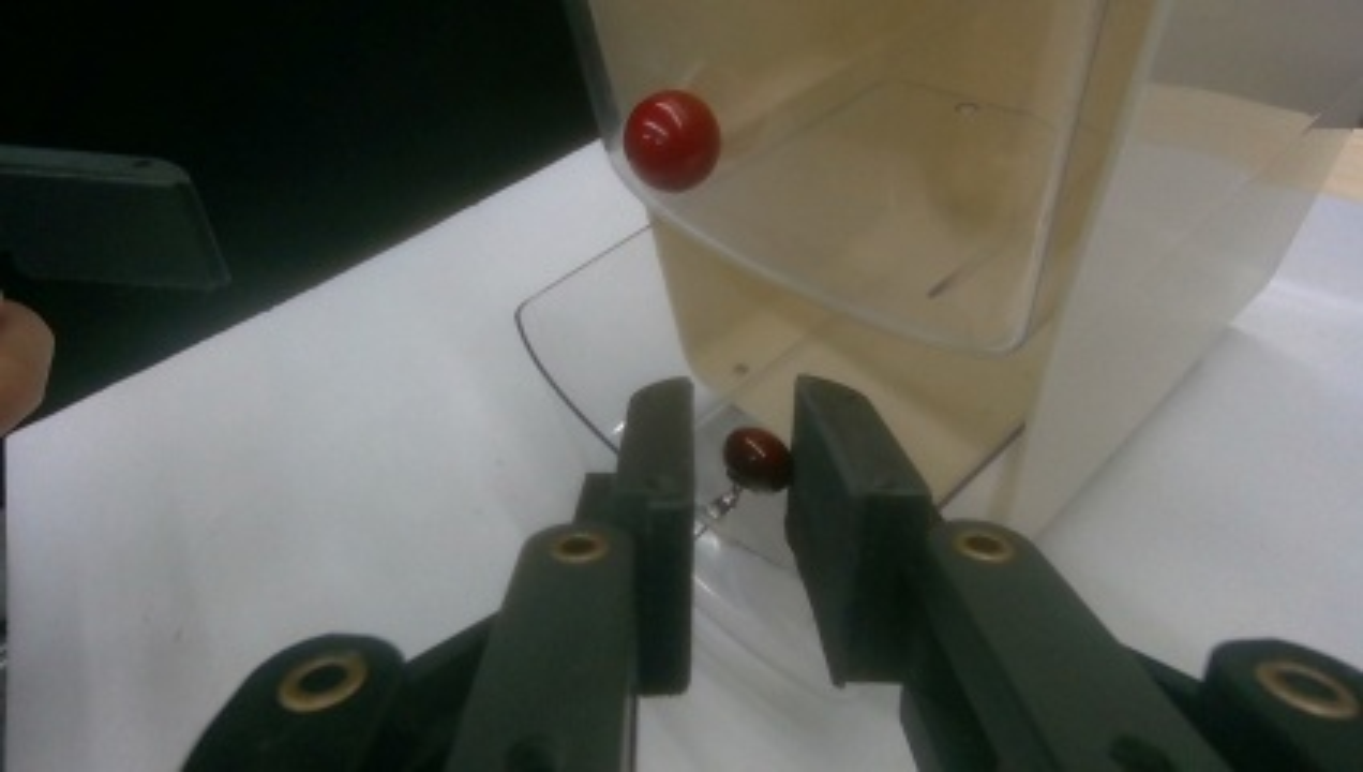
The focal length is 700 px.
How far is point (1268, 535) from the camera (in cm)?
19.2
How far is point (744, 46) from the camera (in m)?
0.107
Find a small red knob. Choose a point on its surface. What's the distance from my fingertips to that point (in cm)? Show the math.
Where the fingertips would meet: pixel (735, 426), depth: about 11.2 cm
Small red knob: pixel (670, 127), depth: about 11.7 cm
Forward = object depth - fingertip depth = 11.7 - 11.2 = 0.5 cm
Right of the fingertips: about -1.1 cm
Down from the fingertips: about -5.0 cm
Straight-line distance = sqrt(forward^2 + right^2 + down^2) = sqrt(0.5^2 + (-1.1)^2 + (-5.0)^2) = 5.1 cm
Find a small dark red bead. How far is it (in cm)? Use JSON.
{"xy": [753, 448], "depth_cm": 8.6}
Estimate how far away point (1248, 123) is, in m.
0.111
